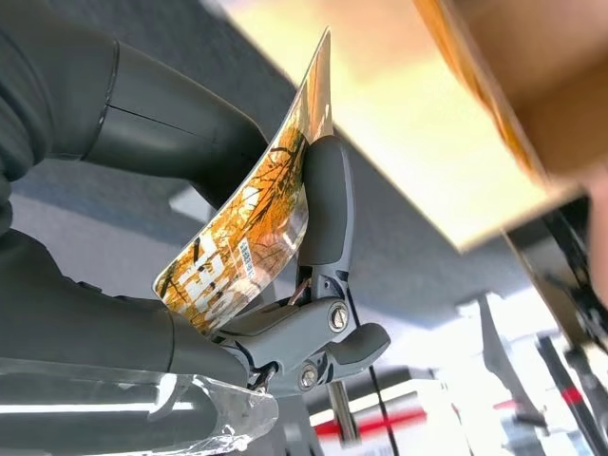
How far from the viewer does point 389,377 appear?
203.57 inches

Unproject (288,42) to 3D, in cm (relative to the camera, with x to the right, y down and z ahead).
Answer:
(-1.1, -12.4, 27.4)

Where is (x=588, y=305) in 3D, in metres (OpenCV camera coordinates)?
(1.153, 0.315, 1.669)

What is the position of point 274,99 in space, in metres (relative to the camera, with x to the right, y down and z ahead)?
(-0.094, -0.399, 1.272)

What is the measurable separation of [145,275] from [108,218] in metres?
0.477

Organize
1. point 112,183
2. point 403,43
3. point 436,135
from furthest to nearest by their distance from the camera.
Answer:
point 112,183 > point 436,135 > point 403,43

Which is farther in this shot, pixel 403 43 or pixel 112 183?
pixel 112 183

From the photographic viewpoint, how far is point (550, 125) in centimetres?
23.3

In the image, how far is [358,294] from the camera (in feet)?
9.177

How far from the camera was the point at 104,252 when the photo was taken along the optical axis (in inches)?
67.24

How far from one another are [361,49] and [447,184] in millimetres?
218

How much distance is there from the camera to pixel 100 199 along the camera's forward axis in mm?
1445

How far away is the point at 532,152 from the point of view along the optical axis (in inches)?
8.53

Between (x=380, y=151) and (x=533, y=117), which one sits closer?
(x=533, y=117)

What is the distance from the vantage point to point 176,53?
1.085 metres

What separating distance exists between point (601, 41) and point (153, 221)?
5.199 feet

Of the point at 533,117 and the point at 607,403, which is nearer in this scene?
the point at 533,117

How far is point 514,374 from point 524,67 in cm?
342.1

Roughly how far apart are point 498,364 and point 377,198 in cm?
213.4

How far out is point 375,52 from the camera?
298mm

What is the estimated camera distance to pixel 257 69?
3.856ft

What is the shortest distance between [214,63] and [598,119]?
107.6 centimetres

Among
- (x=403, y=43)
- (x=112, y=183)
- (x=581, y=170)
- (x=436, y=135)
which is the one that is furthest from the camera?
(x=112, y=183)
